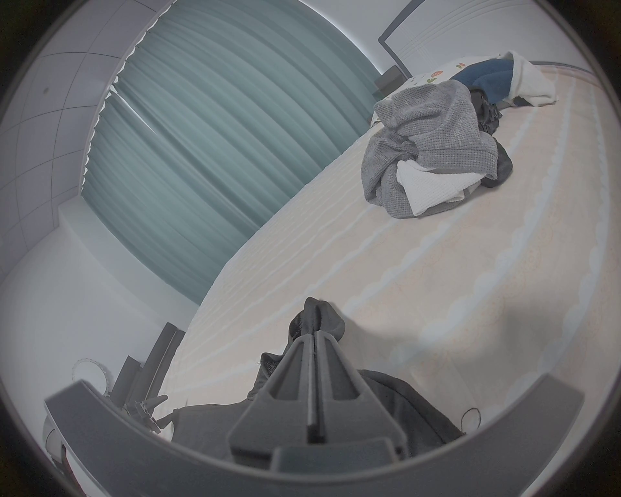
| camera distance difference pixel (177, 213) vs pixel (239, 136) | 30 cm. |
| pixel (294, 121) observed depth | 108 cm. |
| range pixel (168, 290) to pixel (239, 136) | 216 cm. |
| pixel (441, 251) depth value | 14 cm. |
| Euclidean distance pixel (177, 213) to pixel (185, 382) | 160 cm. |
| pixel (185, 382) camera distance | 36 cm. |
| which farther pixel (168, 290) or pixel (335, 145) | Pixel (168, 290). |
